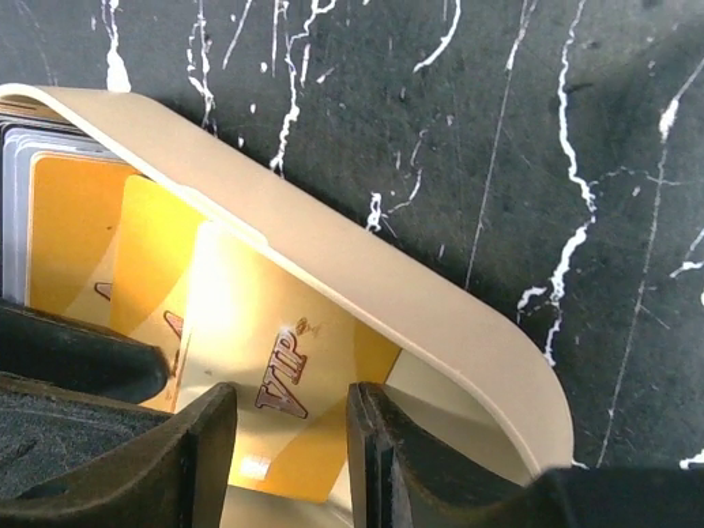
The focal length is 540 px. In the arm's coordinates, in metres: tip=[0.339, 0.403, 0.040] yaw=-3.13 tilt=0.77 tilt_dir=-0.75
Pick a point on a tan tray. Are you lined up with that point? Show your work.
Tan tray: pixel (494, 402)
Where the gripper would land if it went straight down: (289, 391)
Error right in the image ≈ 0.059 m
Error up in the image ≈ 0.024 m (measured in the arm's xy plane; from this camera angle, the point appears below the landing spot)
Image right, in the arm's axes = (cos(yaw), sin(yaw)) = (cos(-3.13), sin(-3.13)) = (-1.000, -0.012)
Image up, in the arm's axes = (-sin(yaw), cos(yaw)) = (0.012, -1.000)
Move = error right × image right + error up × image up = 0.059 × (-1.000, -0.012) + 0.024 × (0.012, -1.000) = (-0.059, -0.025) m
New position = tip + move = (0.339, 0.403) + (-0.059, -0.025) = (0.280, 0.378) m
Length of the move = √((-0.059)² + (-0.025)²) = 0.064 m
Lined up (within 0.02 m)? 0.064 ≥ 0.02, so no
